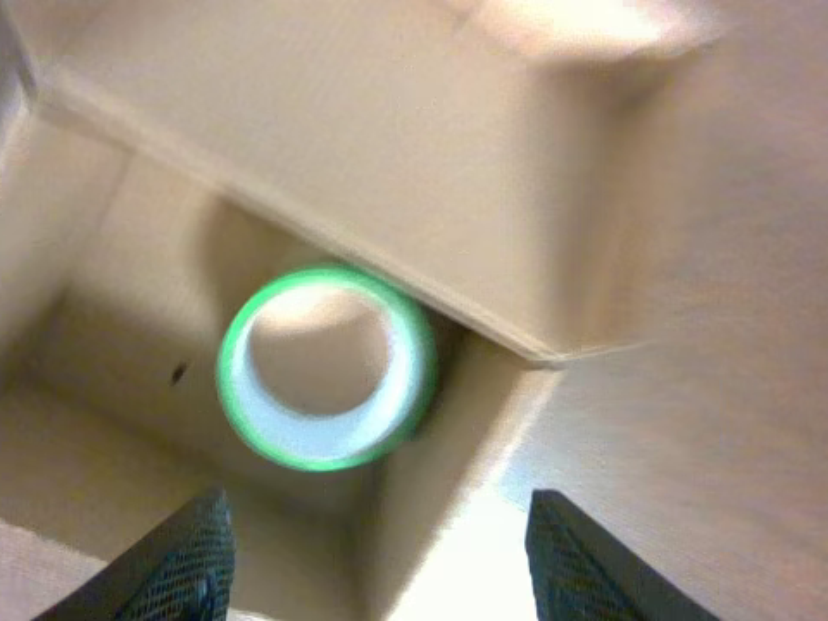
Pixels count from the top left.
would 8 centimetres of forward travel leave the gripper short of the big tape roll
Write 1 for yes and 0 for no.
1

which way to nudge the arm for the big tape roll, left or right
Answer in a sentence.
In the photo, the big tape roll is found to the left of the gripper.

